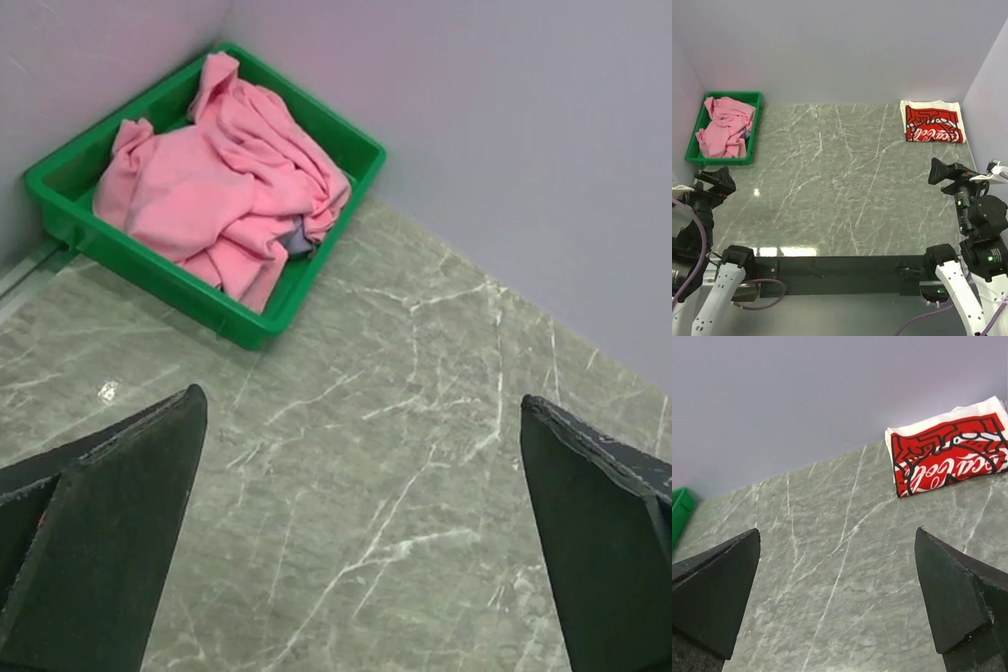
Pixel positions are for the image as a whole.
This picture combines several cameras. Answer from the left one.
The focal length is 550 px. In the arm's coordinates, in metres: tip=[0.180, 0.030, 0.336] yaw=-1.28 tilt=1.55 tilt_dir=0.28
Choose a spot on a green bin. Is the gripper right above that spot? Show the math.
Green bin: pixel (161, 275)
Going straight down, the gripper lands at: (138, 616)
Error right in the picture ~ -0.061 m (measured parallel to the ground, though from here the point appears right of the landing spot)
Error up in the picture ~ 0.253 m
Picture right, in the arm's axes = (cos(yaw), sin(yaw)) = (cos(-1.28), sin(-1.28)) = (0.287, -0.958)
Picture up, in the arm's axes = (-sin(yaw), cos(yaw)) = (0.958, 0.287)
Move = error right * picture right + error up * picture up = -0.061 * (0.287, -0.958) + 0.253 * (0.958, 0.287) = (0.225, 0.131) m
Target = tip + move = (0.180, 0.030) + (0.225, 0.131) = (0.405, 0.161) m
Distance to move = sqrt(0.225**2 + 0.131**2) = 0.260 m
Lined up (within 0.02 m)? 0.260 >= 0.02, so no
